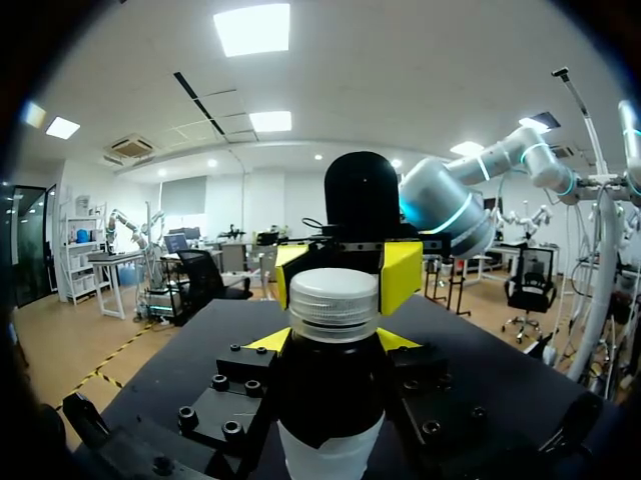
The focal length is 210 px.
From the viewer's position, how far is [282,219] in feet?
12.56

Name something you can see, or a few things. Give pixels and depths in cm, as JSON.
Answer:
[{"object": "cap", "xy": [335, 299], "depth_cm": 7.7}]

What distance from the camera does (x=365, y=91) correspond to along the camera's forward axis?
1.73m

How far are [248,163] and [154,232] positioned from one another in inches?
79.59

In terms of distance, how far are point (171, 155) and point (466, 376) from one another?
13.169 feet

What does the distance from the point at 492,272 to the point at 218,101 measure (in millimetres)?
6053

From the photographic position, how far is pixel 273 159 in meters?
3.36

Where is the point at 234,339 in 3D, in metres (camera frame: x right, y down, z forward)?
(-0.192, 0.190, 0.379)

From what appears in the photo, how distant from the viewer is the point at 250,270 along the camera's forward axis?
2769 mm

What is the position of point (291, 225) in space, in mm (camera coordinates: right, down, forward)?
(-666, -408, 3896)

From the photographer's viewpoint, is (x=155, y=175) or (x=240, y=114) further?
(x=155, y=175)

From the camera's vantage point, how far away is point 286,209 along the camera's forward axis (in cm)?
387.9

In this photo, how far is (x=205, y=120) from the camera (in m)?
1.94

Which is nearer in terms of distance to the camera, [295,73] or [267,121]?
[295,73]

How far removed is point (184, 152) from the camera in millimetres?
2584

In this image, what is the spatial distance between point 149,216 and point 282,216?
2.37 m

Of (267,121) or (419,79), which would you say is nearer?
(419,79)

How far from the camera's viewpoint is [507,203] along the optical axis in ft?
13.65
